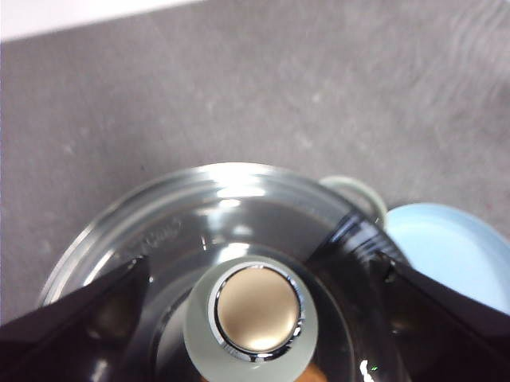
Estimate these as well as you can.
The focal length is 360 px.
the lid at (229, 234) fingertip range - 15.6 cm
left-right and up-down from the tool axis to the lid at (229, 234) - left: 2.5 cm, down: 6.1 cm
